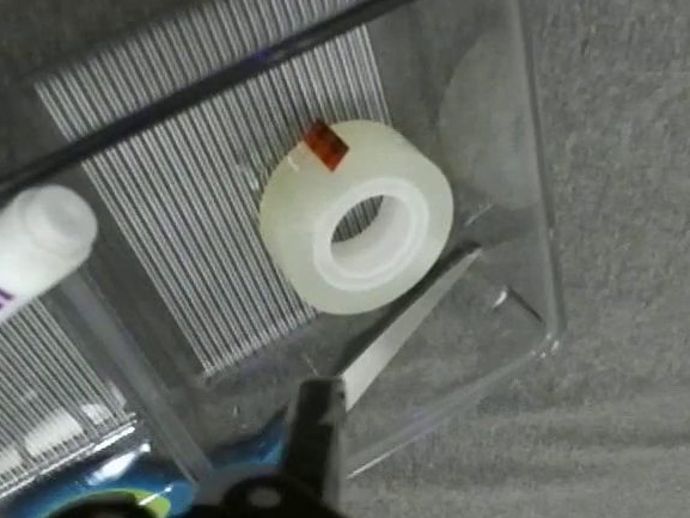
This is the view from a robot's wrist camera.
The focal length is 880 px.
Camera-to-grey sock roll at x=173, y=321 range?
no grey sock roll in view
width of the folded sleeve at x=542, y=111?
not in the image
